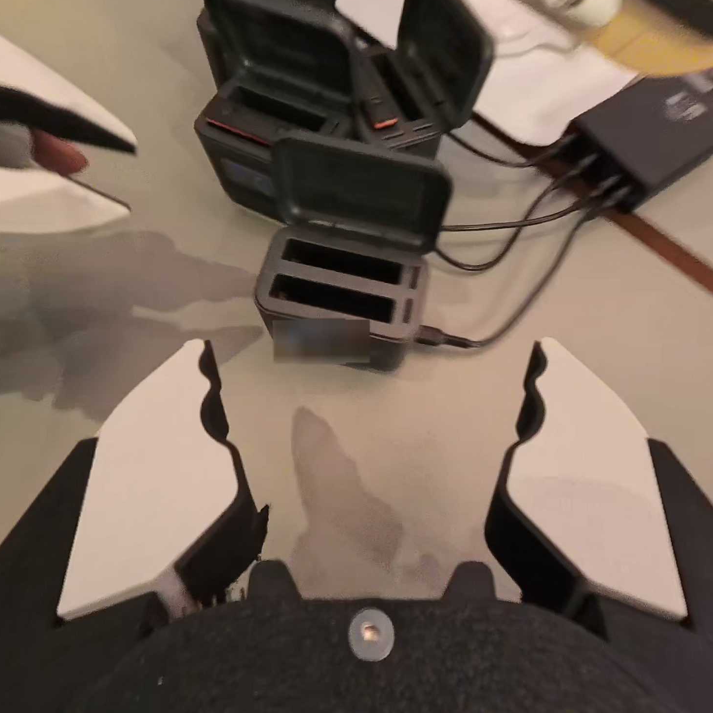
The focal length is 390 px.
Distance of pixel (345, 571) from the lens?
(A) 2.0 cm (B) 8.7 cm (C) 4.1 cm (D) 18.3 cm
(D)

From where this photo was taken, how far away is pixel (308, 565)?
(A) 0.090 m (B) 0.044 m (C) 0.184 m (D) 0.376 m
(C)

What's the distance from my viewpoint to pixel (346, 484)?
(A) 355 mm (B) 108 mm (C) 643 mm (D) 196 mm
(D)

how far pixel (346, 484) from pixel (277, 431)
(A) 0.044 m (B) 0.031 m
(A)

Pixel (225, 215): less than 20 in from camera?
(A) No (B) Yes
(B)

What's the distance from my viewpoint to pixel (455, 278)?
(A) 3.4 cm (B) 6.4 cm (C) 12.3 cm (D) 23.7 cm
(D)

